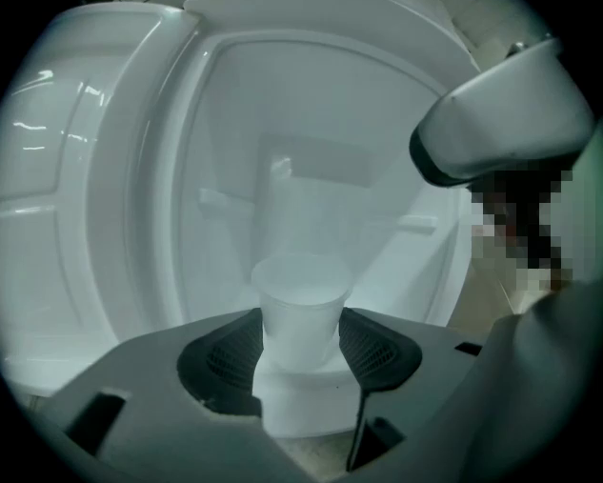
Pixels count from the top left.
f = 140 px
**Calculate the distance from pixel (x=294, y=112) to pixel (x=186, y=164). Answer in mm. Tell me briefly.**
Estimated: 215 mm.

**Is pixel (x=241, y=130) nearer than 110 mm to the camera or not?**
No

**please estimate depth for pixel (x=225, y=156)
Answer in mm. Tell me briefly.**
About 202 mm from the camera.

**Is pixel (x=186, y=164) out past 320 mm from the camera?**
No

